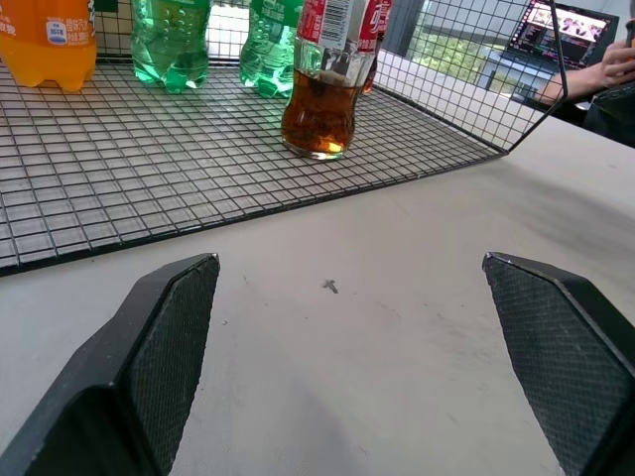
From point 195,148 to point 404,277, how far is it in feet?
0.52

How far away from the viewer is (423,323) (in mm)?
171

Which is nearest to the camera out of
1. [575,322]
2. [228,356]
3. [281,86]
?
[575,322]

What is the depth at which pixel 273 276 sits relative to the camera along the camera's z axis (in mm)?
175

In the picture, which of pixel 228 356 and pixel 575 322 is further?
pixel 228 356

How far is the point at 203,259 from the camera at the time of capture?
0.308 ft

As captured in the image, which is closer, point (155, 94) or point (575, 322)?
point (575, 322)

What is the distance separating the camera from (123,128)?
25.5 cm

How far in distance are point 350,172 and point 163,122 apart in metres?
0.14

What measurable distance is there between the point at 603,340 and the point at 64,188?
0.707ft

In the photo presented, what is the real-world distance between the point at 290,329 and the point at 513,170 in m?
0.30

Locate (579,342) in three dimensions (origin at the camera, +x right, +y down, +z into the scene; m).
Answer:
(0.045, 0.018, 0.067)

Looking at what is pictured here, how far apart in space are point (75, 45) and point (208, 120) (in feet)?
0.32

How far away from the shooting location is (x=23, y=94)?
26.0 centimetres

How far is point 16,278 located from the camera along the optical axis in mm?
143

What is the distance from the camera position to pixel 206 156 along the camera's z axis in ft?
0.82

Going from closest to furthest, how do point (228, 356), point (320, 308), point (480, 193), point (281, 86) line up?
point (228, 356) < point (320, 308) < point (480, 193) < point (281, 86)

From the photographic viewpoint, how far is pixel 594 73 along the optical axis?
86.2 centimetres

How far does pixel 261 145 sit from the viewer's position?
286 mm

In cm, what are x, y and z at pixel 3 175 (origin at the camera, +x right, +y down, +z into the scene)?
(-15.3, -3.1, 18.8)

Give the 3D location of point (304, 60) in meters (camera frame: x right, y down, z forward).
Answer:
(-0.010, -0.120, 0.261)

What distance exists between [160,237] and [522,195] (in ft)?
0.91

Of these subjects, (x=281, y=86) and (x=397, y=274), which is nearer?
(x=397, y=274)
